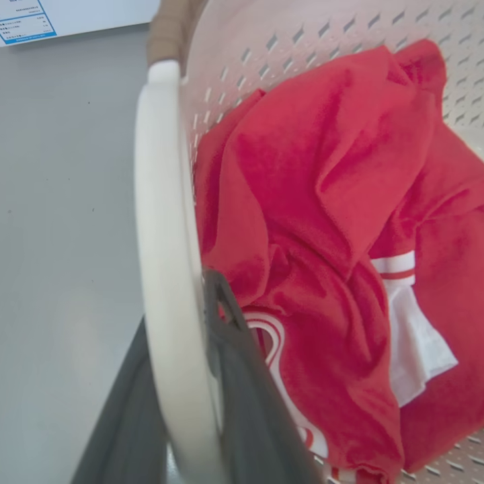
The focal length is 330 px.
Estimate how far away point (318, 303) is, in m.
0.158
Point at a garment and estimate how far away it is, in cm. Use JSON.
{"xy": [353, 202], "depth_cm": 15.4}
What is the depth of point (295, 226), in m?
0.160
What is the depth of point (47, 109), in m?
0.367
